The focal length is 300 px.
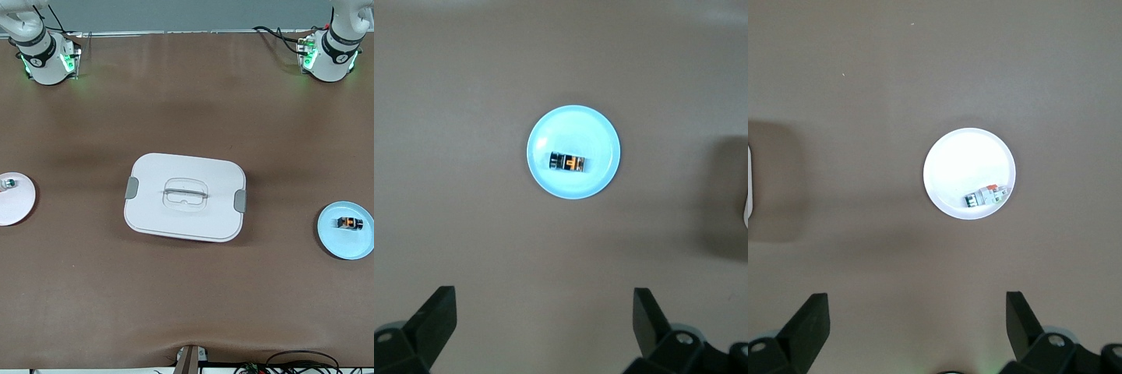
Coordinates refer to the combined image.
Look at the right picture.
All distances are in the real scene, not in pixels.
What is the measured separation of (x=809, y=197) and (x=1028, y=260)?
0.49m

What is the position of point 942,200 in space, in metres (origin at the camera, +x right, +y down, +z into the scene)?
(0.017, 0.027, 0.626)

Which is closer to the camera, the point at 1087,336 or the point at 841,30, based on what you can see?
the point at 841,30

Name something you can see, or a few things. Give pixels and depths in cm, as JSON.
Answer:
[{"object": "round pink plate", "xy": [955, 155], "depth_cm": 61.2}]

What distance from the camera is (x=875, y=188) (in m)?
0.63

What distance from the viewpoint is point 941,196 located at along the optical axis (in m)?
0.62

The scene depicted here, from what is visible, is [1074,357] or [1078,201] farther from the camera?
[1078,201]

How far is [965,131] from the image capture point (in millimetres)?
600

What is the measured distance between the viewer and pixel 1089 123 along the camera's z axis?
1.962ft

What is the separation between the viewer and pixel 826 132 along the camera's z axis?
0.62 m

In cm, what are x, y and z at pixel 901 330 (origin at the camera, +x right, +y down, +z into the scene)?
(-7.6, 32.5, 67.8)

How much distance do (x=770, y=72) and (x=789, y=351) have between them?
2.078 ft

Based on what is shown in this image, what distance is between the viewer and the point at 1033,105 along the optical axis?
0.60 meters

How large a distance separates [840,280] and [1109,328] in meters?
0.61

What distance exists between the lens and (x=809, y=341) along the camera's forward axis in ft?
0.42

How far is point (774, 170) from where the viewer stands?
0.63 meters

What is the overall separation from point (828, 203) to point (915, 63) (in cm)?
34.0
